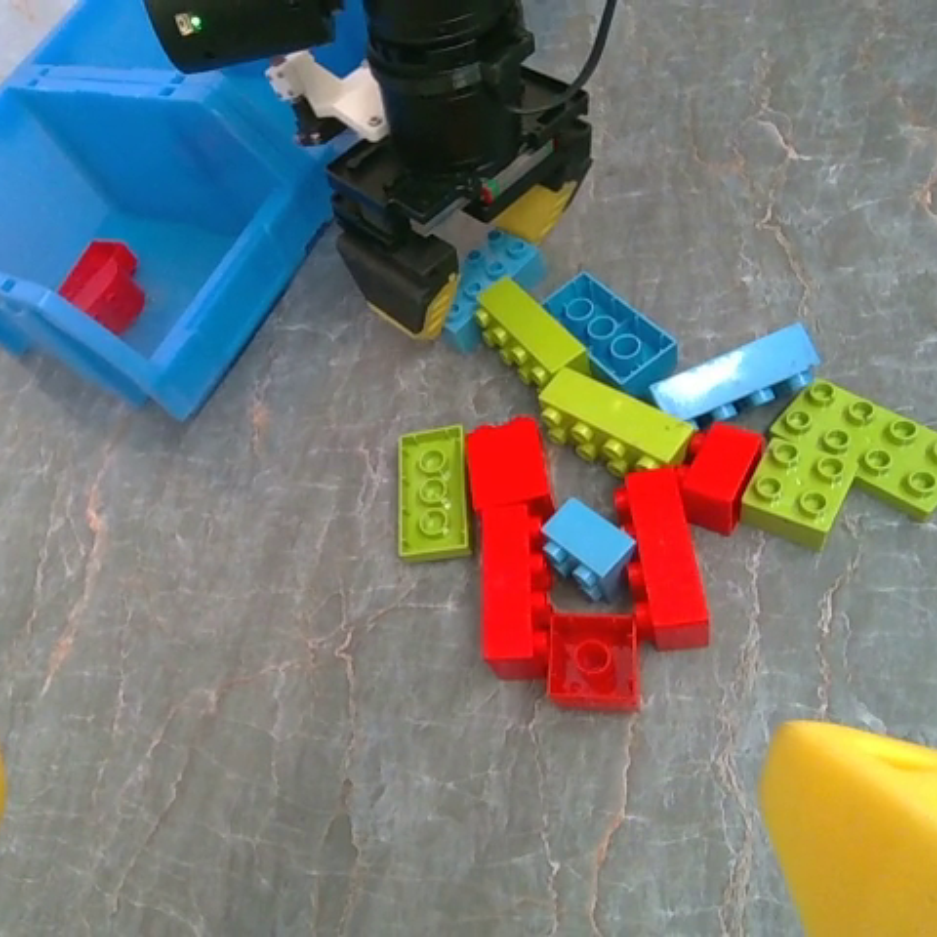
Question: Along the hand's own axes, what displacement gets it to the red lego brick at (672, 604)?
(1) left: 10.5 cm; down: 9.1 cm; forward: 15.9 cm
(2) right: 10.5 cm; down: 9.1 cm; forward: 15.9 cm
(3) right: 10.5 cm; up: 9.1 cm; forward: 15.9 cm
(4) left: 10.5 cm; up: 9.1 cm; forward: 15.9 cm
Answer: 2

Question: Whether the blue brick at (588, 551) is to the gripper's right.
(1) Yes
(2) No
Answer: 1

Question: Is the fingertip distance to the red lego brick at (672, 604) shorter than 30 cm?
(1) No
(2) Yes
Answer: 2

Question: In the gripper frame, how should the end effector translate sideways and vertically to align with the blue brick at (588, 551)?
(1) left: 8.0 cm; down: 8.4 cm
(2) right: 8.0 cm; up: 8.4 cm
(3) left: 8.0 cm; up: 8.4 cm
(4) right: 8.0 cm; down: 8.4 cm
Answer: 4

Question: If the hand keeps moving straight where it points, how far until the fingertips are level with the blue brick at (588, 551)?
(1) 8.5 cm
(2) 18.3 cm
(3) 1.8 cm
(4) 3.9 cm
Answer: 2

